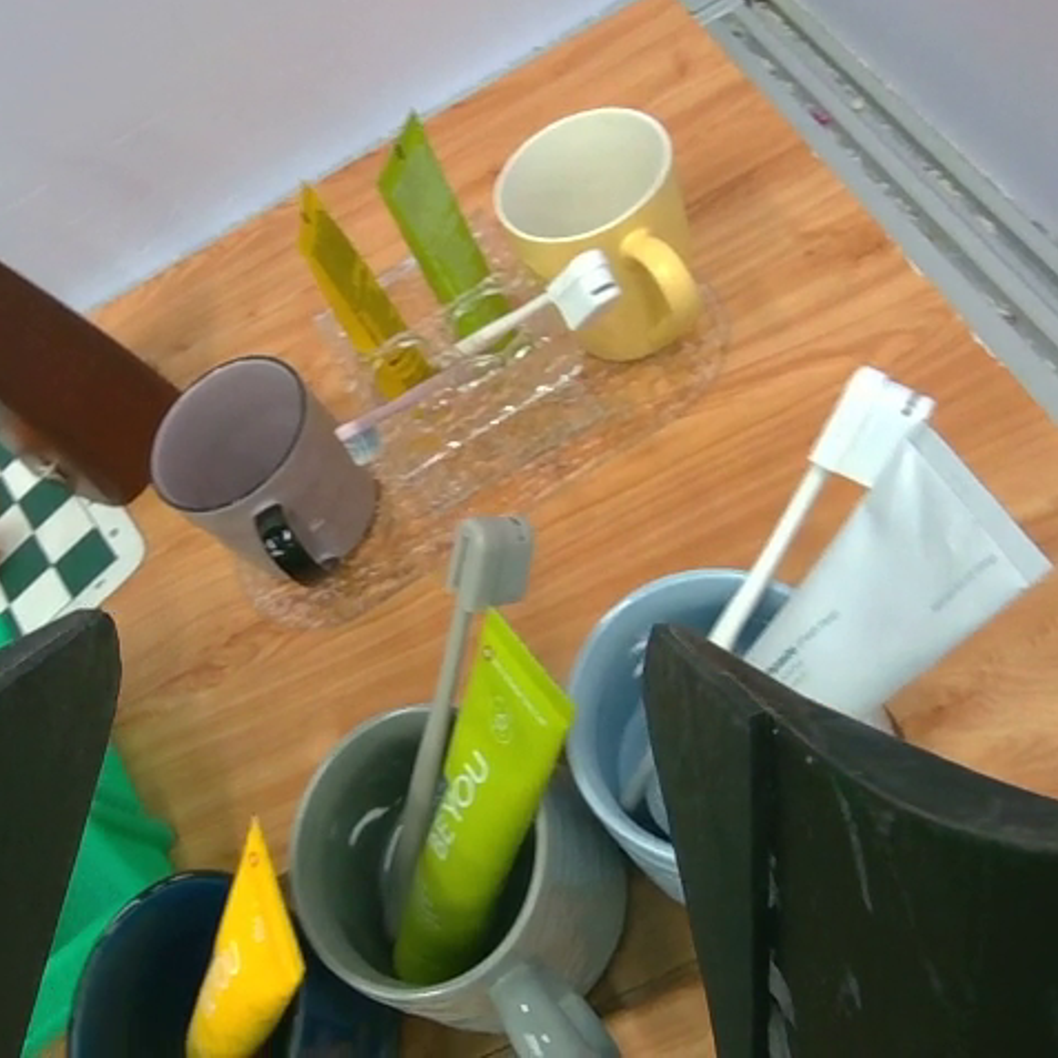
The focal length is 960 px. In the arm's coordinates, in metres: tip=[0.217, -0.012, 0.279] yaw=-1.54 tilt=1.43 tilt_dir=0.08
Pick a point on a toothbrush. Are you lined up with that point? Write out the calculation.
Toothbrush: at (877, 415)
Spot straight below the gripper: (614, 845)
Error right in the picture: about 0.092 m
Error up in the picture: about 0.088 m
Picture right, in the arm's axes = (cos(yaw), sin(yaw)) = (cos(-1.54), sin(-1.54)) = (0.031, -1.000)
Picture up, in the arm's axes = (-sin(yaw), cos(yaw)) = (1.000, 0.031)
Move = error right * picture right + error up * picture up = 0.092 * (0.031, -1.000) + 0.088 * (1.000, 0.031) = (0.091, -0.089) m
Goal = tip + move = (0.217, -0.012) + (0.091, -0.089) = (0.308, -0.101) m
Distance to move = sqrt(0.091^2 + (-0.089)^2) = 0.127 m
Lined up (within 0.02 m)? 0.127 >= 0.02, so no
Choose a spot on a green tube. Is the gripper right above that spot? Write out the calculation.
Green tube: at (517, 708)
Spot straight below the gripper: (614, 845)
Error right in the picture: about -0.017 m
Error up in the picture: about 0.034 m
Picture right, in the arm's axes = (cos(yaw), sin(yaw)) = (cos(-1.54), sin(-1.54)) = (0.031, -1.000)
Picture up, in the arm's axes = (-sin(yaw), cos(yaw)) = (1.000, 0.031)
Move = error right * picture right + error up * picture up = -0.017 * (0.031, -1.000) + 0.034 * (1.000, 0.031) = (0.033, 0.018) m
Goal = tip + move = (0.217, -0.012) + (0.033, 0.018) = (0.250, 0.006) m
Distance to move = sqrt(0.033^2 + 0.018^2) = 0.038 m
Lined up (within 0.02 m)? 0.038 >= 0.02, so no
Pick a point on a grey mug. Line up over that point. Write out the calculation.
Grey mug: at (231, 426)
Spot straight below the gripper: (614, 845)
Error right in the picture: about -0.187 m
Error up in the picture: about 0.239 m
Picture right, in the arm's axes = (cos(yaw), sin(yaw)) = (cos(-1.54), sin(-1.54)) = (0.031, -1.000)
Picture up, in the arm's axes = (-sin(yaw), cos(yaw)) = (1.000, 0.031)
Move = error right * picture right + error up * picture up = -0.187 * (0.031, -1.000) + 0.239 * (1.000, 0.031) = (0.233, 0.194) m
Goal = tip + move = (0.217, -0.012) + (0.233, 0.194) = (0.450, 0.182) m
Distance to move = sqrt(0.233^2 + 0.194^2) = 0.303 m
Lined up before the move (within 0.02 m)? 0.303 >= 0.02, so no
